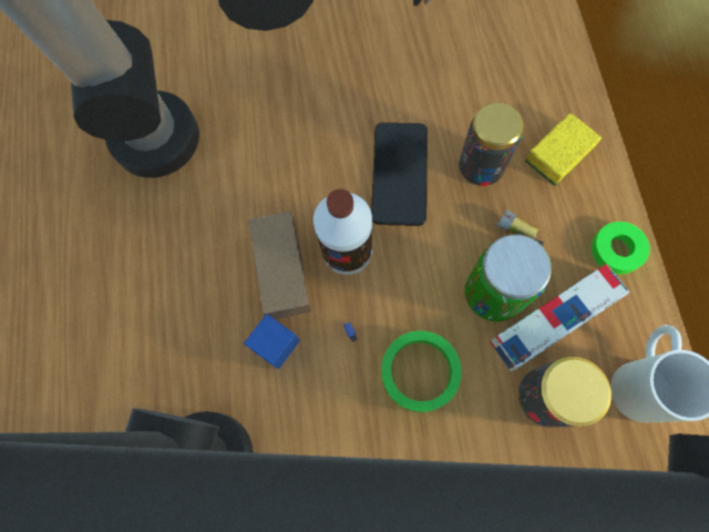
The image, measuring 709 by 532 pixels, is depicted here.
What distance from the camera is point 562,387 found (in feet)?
1.94

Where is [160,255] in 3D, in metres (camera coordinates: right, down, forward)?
(-0.273, -0.015, 0.768)

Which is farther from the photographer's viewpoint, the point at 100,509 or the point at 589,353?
the point at 589,353

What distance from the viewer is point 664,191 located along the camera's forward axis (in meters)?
1.12

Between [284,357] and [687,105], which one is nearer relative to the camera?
[284,357]

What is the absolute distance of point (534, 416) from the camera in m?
0.65

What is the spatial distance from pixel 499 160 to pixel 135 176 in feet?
1.70

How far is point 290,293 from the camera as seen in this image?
70.0 centimetres

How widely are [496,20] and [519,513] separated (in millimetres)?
819

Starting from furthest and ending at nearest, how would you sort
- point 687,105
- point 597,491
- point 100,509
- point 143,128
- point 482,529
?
point 687,105 > point 143,128 > point 597,491 > point 482,529 > point 100,509

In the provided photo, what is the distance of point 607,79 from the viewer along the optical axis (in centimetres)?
128.0

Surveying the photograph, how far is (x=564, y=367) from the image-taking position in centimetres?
59.7

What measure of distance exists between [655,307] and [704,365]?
0.13 meters

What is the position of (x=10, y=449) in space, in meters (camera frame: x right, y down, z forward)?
(-0.125, 0.067, 0.200)

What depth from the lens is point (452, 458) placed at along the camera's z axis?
2.222 feet

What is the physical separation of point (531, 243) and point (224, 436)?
1.401ft

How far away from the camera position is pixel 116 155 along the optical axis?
0.78m
